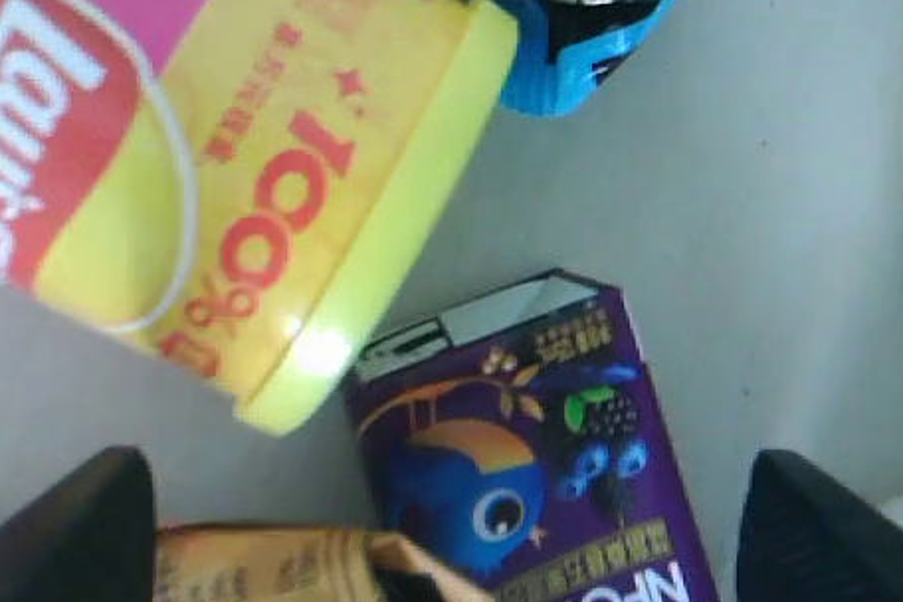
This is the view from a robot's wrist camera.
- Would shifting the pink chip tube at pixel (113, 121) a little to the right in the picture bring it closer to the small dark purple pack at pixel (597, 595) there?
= yes
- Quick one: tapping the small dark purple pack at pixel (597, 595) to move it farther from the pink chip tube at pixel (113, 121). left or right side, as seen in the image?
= left
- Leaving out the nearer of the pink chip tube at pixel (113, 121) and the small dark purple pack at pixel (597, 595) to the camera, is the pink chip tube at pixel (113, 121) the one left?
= no
